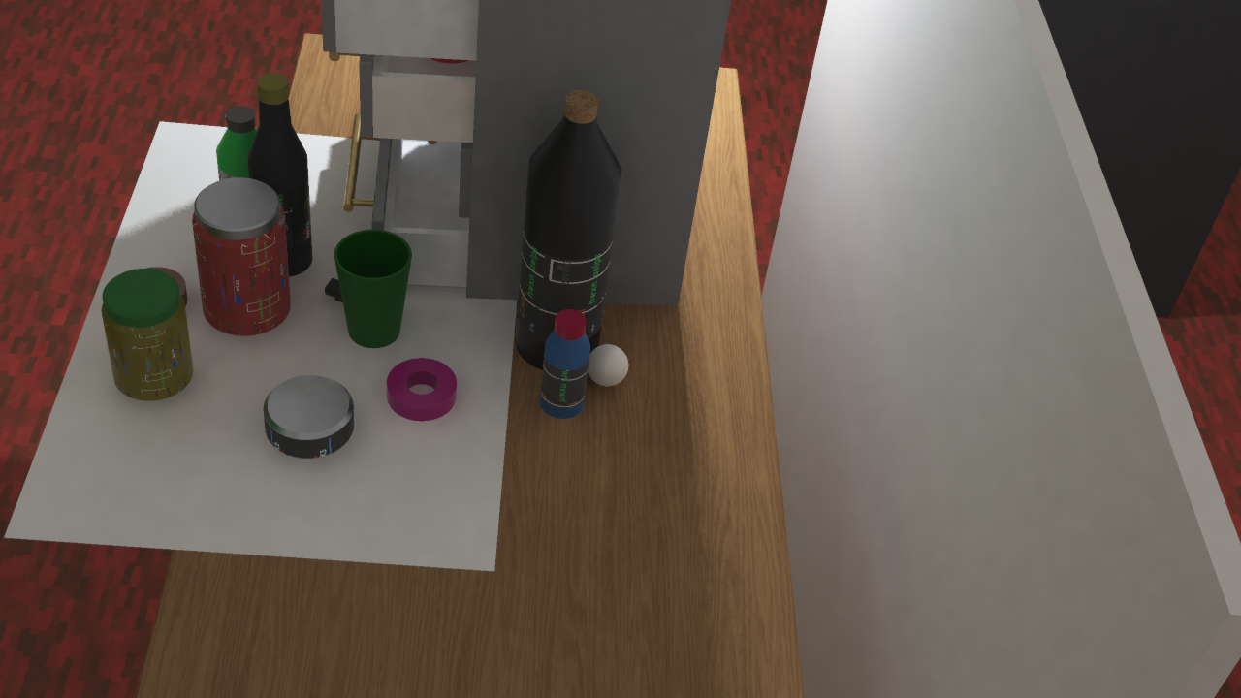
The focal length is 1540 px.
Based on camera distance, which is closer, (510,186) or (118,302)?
(118,302)

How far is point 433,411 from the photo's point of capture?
4.983 ft

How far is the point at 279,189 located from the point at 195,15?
1792mm

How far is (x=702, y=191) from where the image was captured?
183.2 centimetres

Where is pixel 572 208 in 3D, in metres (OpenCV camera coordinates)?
(-0.045, -0.131, 1.440)

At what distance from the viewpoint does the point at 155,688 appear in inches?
50.44

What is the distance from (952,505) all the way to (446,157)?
2.618 ft

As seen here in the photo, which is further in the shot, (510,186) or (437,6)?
(510,186)

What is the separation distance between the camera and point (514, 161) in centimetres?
153.2

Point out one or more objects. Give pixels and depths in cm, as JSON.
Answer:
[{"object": "bottle", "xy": [567, 228], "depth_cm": 145.6}, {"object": "cup", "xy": [373, 297], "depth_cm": 152.8}]

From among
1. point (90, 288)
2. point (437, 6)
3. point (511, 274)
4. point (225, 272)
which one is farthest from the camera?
point (90, 288)

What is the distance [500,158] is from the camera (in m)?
1.53

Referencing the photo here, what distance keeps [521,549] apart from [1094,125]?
1494 millimetres

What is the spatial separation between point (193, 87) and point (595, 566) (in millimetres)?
1929

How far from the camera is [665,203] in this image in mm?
1579

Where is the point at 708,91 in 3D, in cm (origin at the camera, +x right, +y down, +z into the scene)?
(8.4, -24.8, 148.5)

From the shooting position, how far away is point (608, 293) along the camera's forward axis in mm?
1663

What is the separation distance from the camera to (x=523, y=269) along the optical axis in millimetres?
1533
